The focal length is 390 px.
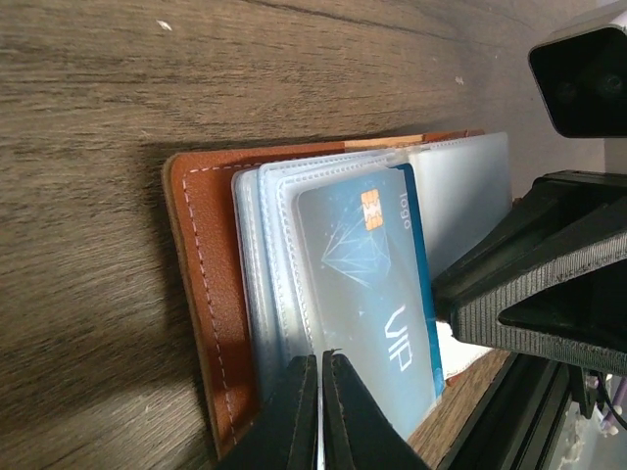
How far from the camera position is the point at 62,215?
0.224 feet

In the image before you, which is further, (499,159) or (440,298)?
(499,159)

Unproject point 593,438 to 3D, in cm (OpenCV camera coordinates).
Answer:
(24.8, 18.0, 34.1)

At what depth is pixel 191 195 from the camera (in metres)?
0.08

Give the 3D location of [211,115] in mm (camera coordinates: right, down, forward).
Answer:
(-25, -29, 91)

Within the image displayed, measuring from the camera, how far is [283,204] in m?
0.09

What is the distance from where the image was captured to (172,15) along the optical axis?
0.278 feet

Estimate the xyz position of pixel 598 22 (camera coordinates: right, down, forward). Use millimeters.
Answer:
(95, -73, 129)

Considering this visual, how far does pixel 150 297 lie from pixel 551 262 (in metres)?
0.12

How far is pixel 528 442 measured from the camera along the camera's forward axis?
237 millimetres

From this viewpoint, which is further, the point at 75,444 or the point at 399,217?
the point at 399,217

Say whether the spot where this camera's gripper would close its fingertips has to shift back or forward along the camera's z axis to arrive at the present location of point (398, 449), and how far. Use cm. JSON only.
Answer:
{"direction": "back", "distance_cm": 4.2}

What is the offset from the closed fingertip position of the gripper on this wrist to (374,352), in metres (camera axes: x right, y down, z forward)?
(0.016, -0.002, 0.015)

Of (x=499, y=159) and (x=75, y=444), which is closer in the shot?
(x=75, y=444)

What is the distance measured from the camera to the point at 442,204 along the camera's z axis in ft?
0.44

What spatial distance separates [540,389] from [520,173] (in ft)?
0.48

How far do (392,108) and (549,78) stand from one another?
0.216 feet

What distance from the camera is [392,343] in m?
0.12

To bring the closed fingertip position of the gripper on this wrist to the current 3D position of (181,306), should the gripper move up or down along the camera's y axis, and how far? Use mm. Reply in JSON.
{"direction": "up", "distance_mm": 20}

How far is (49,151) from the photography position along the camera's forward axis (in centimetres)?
6.7

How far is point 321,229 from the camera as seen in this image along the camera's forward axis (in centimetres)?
9.4

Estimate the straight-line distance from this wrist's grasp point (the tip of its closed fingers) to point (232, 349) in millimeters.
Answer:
24

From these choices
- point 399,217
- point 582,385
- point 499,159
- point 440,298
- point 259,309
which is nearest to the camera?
point 259,309

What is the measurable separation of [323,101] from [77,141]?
71 millimetres

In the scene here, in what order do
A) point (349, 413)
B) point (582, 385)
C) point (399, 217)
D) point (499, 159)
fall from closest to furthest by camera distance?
point (349, 413), point (399, 217), point (499, 159), point (582, 385)

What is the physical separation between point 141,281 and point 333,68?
0.09m

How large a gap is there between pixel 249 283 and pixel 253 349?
0.01 metres
